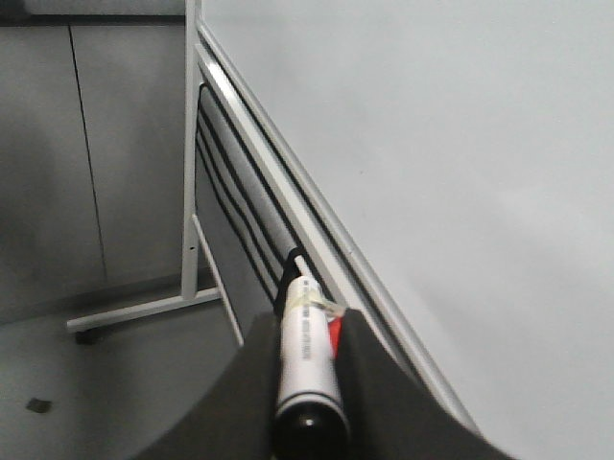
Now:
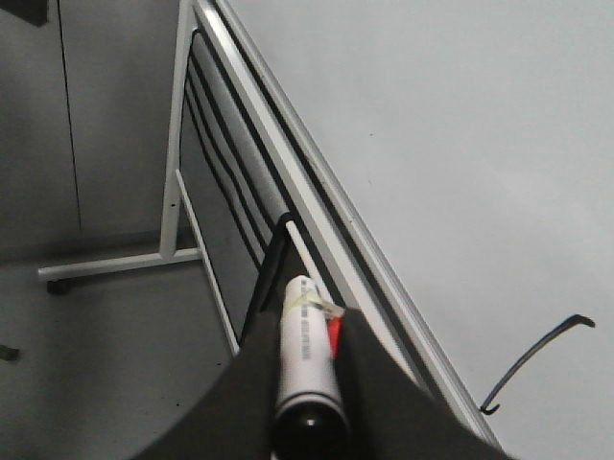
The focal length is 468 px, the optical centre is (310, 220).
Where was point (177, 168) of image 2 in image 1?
[194, 212]
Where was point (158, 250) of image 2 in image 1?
[180, 293]
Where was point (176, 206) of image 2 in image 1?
[194, 249]
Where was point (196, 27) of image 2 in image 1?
[202, 81]
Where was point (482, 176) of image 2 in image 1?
[459, 204]
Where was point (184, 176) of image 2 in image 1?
[200, 220]
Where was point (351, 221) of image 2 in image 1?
[351, 253]
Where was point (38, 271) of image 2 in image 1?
[67, 323]
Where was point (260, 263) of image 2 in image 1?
[274, 297]
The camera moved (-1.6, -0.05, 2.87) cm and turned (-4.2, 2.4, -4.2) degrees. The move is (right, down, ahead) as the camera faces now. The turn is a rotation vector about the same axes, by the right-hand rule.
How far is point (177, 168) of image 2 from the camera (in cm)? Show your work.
Match in image 1: (194, 212)
Lens distortion: small
With the camera's turn undone = (194, 212) rotated by (4.2, -2.4, 4.2) degrees = (175, 168)
Parallax in x = 175 - 177 = -2 px, too small to triangulate
Depth ≈ 98.0 cm
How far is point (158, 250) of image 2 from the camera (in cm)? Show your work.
Match in image 1: (180, 293)
Lens distortion: small
With the camera's turn undone = (180, 293) rotated by (4.2, -2.4, 4.2) degrees = (156, 248)
Parallax in x = 156 - 158 = -2 px, too small to triangulate
Depth ≈ 123.6 cm
